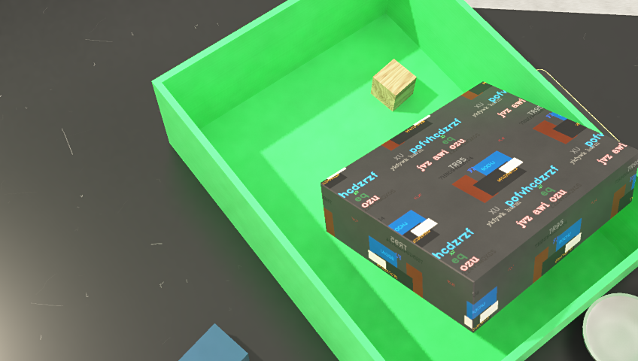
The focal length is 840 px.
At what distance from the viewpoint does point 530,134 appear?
0.756 m

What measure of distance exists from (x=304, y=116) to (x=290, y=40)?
8.3 centimetres

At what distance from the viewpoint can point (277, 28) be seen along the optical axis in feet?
2.761

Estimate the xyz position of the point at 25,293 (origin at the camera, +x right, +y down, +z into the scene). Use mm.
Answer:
(-285, 110, 814)

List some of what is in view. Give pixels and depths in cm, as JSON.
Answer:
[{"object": "box", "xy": [478, 200], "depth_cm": 69.2}]

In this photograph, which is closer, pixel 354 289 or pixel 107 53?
pixel 354 289

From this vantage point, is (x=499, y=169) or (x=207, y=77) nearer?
(x=499, y=169)

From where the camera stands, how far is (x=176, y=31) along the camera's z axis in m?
0.955

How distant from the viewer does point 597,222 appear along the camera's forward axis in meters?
0.726

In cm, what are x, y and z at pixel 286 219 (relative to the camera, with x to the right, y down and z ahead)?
(-3.3, 3.9, 85.1)

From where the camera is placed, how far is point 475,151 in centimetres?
74.4

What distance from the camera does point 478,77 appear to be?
879 mm

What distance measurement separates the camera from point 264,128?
2.945ft

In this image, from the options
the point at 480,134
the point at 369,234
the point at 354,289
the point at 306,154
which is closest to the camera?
the point at 369,234

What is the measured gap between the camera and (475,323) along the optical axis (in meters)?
0.651

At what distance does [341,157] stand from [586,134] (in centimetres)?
25.6

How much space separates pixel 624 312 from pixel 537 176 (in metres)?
0.197

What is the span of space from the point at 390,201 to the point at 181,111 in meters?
0.214
